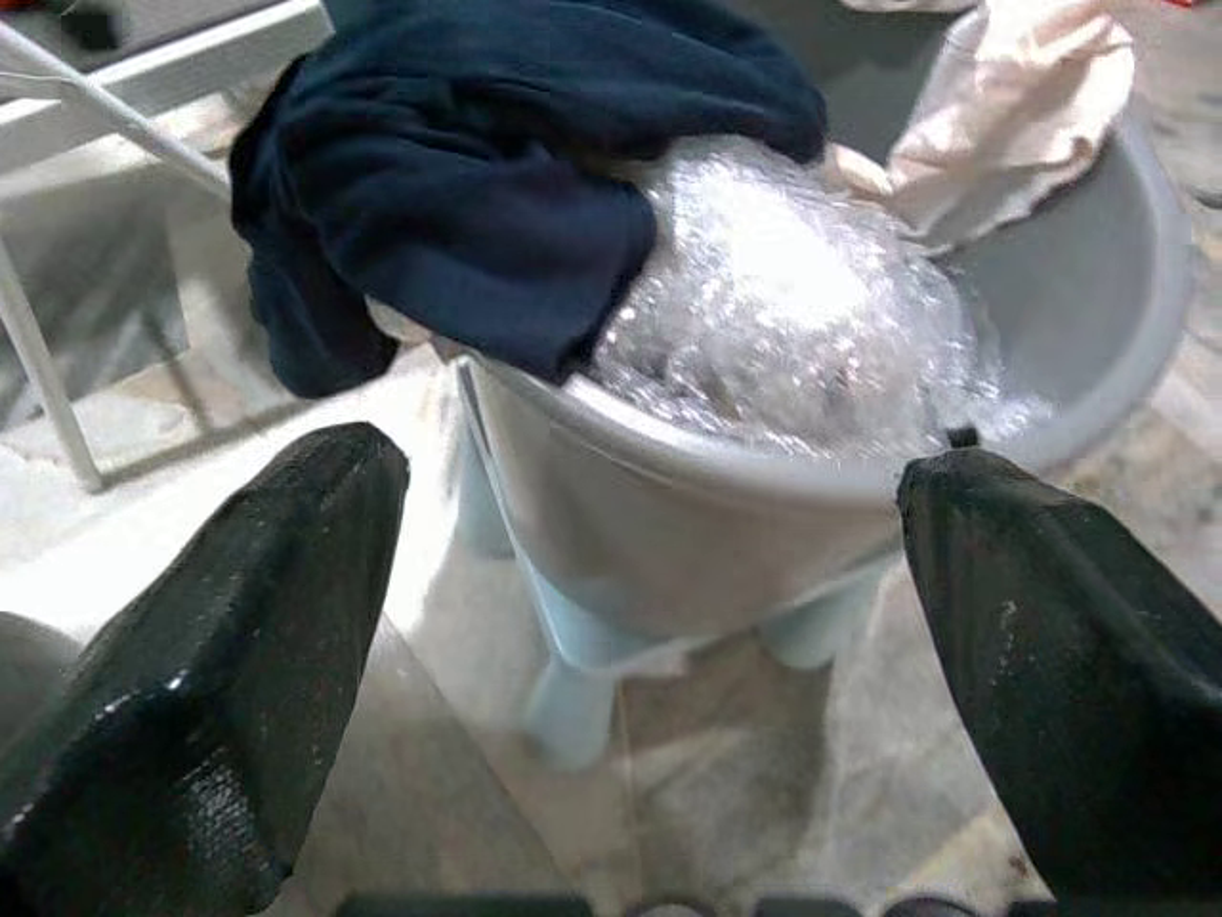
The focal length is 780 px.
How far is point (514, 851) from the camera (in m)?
0.69
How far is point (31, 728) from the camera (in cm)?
5.3
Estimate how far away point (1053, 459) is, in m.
0.24
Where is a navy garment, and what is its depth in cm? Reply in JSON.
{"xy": [405, 170], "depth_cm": 24.5}
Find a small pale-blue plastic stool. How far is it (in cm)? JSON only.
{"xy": [592, 654], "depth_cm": 50.0}
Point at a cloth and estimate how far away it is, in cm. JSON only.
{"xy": [1020, 104], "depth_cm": 33.3}
